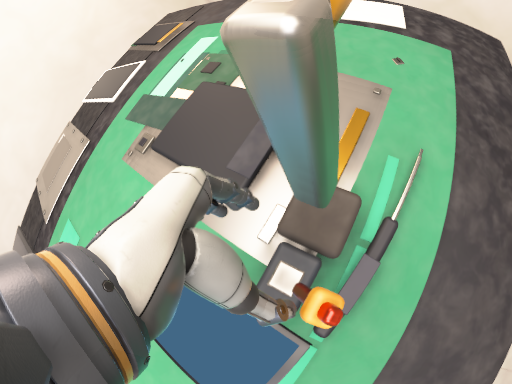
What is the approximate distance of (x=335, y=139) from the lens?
0.405 ft

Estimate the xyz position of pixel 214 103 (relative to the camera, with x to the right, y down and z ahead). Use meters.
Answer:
(-0.087, -0.186, 0.446)

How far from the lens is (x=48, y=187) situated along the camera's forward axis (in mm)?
650

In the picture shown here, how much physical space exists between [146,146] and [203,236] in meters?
0.467

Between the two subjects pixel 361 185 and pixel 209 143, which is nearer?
pixel 361 185

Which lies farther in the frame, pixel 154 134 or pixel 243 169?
pixel 154 134

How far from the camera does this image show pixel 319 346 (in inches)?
9.60

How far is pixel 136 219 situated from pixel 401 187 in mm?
334

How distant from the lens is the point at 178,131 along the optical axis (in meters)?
0.448

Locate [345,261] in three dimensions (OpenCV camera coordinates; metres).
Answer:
(0.120, 0.093, 0.278)

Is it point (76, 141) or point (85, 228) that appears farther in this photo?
point (76, 141)

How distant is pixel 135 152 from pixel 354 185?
49.0 centimetres

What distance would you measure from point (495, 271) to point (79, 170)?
1066 mm

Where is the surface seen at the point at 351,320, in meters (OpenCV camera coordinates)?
(0.125, 0.168, 0.245)

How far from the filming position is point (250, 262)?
12.54 inches

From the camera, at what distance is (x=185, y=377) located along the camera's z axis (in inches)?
10.66

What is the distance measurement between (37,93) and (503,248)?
206.0cm

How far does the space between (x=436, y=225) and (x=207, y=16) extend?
1058mm

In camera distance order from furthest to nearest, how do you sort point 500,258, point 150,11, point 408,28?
point 150,11
point 408,28
point 500,258

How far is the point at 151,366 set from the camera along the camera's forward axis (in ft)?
0.956

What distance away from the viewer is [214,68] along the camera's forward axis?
51.7 centimetres

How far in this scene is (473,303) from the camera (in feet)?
0.627

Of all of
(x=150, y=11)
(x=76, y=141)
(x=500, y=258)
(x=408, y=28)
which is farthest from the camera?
(x=150, y=11)
